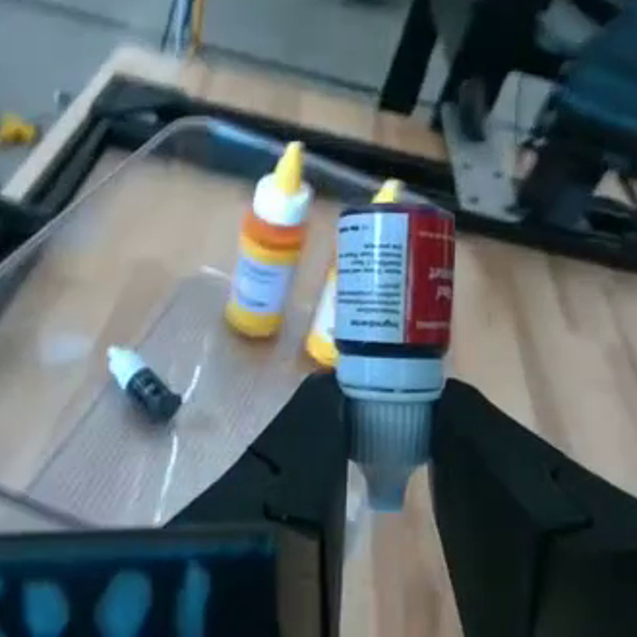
How far must the arm move sideways so the gripper is aligned with the box @ (4,357)? Reply in plain English.
For the box @ (4,357): 0.178 m left.
How far forward until the jaws are level with the box @ (4,357)? Reply in plain English.
Still 0.188 m.
in my own camera frame should I move up or down so I'm pointing straight at the red bottle @ (394,308)
Reply in plain English.
Nudge it up.
